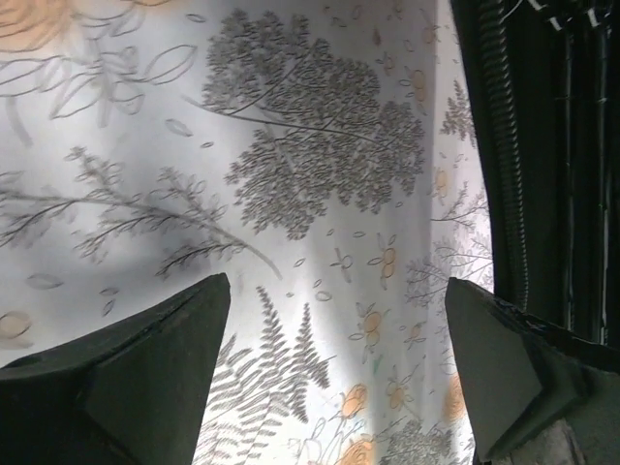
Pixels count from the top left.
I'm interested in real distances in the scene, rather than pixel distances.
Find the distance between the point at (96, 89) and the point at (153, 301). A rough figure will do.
Approximately 0.07 meters.
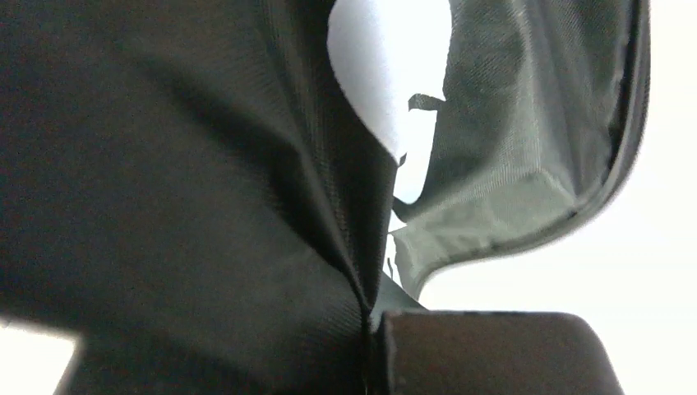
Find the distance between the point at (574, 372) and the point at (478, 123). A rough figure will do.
Approximately 0.18 meters.
